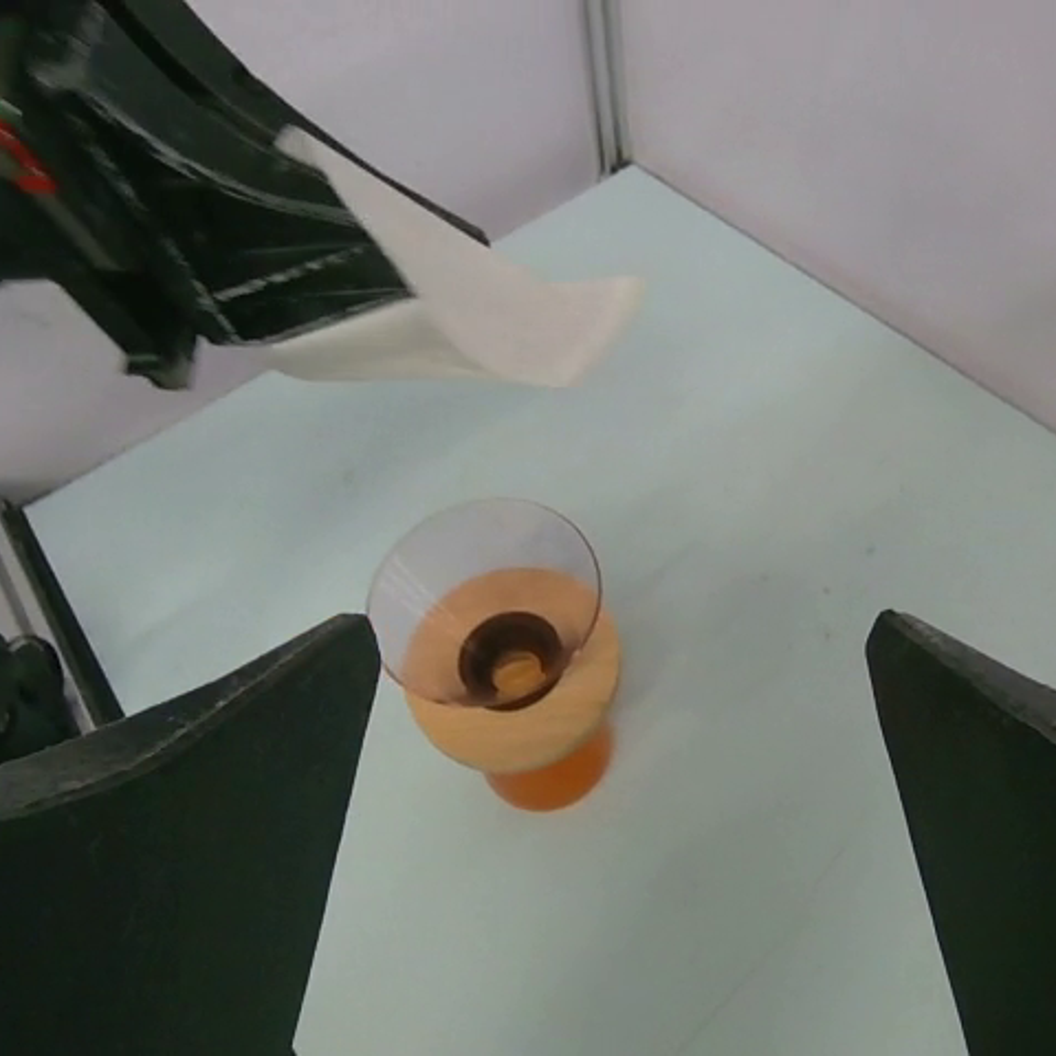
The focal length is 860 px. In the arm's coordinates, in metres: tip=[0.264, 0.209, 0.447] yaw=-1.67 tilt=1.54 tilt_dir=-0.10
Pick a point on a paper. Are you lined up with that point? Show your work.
Paper: at (482, 320)
Going straight down, the gripper lands at: (681, 1011)
Error right in the image ≈ -0.040 m
Error up in the image ≈ 0.113 m
Image right, in the arm's axes = (cos(yaw), sin(yaw)) = (cos(-1.67), sin(-1.67)) = (-0.099, -0.995)
Image up, in the arm's axes = (-sin(yaw), cos(yaw)) = (0.995, -0.099)
Move = error right × image right + error up × image up = -0.040 × (-0.099, -0.995) + 0.113 × (0.995, -0.099) = (0.116, 0.029) m
Target = tip + move = (0.264, 0.209) + (0.116, 0.029) = (0.380, 0.238) m
Length of the move = √(0.116² + 0.029²) = 0.120 m
Lined up (within 0.02 m)? 0.120 ≥ 0.02, so no
